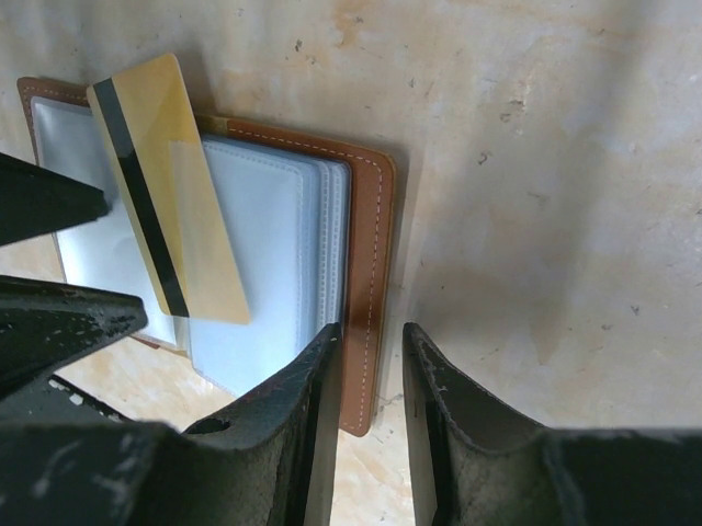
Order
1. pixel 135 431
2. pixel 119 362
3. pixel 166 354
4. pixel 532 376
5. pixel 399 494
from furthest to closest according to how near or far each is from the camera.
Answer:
pixel 119 362 → pixel 166 354 → pixel 399 494 → pixel 532 376 → pixel 135 431

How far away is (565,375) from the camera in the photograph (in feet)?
0.43

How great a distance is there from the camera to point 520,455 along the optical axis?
0.131 ft

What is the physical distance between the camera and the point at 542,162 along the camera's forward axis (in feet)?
0.37

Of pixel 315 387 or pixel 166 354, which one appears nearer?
pixel 315 387

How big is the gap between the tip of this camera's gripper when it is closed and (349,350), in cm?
1.4

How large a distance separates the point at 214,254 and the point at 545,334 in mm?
107

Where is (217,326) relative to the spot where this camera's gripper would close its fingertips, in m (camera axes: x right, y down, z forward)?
(-0.055, 0.001, 0.026)

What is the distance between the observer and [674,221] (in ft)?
0.34

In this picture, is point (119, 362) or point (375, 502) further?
point (119, 362)

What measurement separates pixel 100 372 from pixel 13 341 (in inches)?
5.14

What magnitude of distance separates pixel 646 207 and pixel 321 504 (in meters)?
0.10

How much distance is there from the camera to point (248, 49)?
142mm

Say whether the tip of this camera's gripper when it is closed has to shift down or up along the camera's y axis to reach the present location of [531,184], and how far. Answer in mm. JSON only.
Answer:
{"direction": "up", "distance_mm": 41}

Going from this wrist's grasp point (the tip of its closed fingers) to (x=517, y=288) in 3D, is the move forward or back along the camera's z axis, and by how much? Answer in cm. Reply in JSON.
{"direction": "back", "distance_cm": 2.0}

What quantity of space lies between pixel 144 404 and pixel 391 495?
136 millimetres

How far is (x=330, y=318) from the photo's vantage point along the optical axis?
15.2 cm

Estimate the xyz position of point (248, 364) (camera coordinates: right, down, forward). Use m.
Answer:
(-0.037, 0.037, 0.174)

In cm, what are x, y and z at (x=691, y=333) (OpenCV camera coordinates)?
(8.5, 1.8, 11.1)

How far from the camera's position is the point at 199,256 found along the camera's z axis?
166 millimetres

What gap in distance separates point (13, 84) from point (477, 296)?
0.20m

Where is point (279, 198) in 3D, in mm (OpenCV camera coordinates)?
(-21, -19, 140)

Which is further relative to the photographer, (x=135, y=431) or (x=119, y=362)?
(x=119, y=362)

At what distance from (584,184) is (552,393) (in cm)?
6.3

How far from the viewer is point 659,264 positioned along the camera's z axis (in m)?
0.11

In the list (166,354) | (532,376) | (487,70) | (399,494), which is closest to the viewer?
(487,70)

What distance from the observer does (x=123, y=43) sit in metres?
0.16
